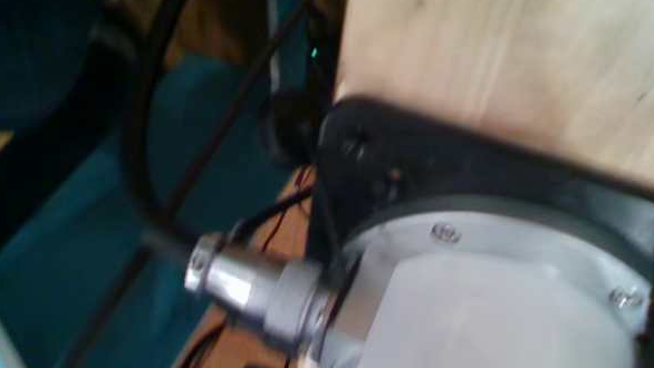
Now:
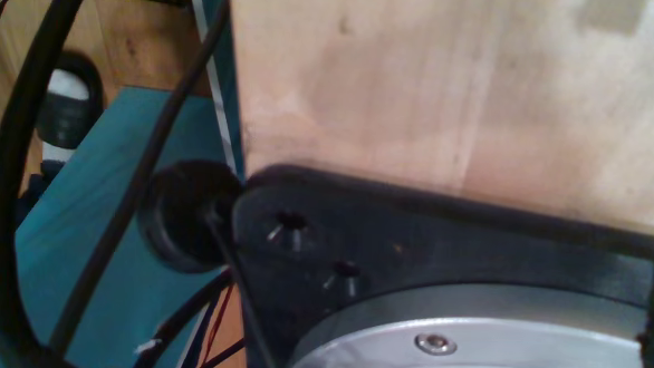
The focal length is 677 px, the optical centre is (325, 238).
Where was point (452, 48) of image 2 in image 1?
[485, 25]
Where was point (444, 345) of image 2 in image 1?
[452, 234]
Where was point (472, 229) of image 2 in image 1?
[482, 151]
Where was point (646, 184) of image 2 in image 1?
[599, 132]
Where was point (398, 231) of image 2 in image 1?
[433, 149]
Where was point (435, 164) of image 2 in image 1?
[464, 104]
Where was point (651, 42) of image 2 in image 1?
[606, 35]
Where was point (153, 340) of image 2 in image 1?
[232, 233]
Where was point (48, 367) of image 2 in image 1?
[170, 224]
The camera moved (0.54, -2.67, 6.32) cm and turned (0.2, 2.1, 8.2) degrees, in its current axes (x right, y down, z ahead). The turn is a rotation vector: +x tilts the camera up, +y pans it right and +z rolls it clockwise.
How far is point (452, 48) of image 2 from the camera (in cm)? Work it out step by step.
Same point in image 1: (485, 25)
Lens distortion: small
With the camera's turn undone = (485, 25) rotated by (-0.2, -2.1, -8.2) degrees = (427, 10)
Parallax in y = 10 - 48 = -38 px
Pixels from centre = 10 - 238 = -228 px
Depth = (focal length × move down - pixels from centre × move ahead) / parallax = (677 × (-2.67) - (-228) × 6.32) / (-38) = (-1807.59 - (-1440.96)) / (-38) = -366.63 / (-38) = 9.6 cm
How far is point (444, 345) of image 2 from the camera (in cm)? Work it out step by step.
Same point in image 1: (452, 234)
Lens distortion: small
With the camera's turn undone = (452, 234) rotated by (-0.2, -2.1, -8.2) degrees = (425, 220)
Parallax in y = 220 - 345 = -125 px
Pixels from centre = 220 - 238 = -18 px
Depth = (focal length × move down - pixels from centre × move ahead) / parallax = (677 × (-2.67) - (-18) × 6.32) / (-125) = (-1807.59 - (-113.76)) / (-125) = -1693.83 / (-125) = 13.6 cm
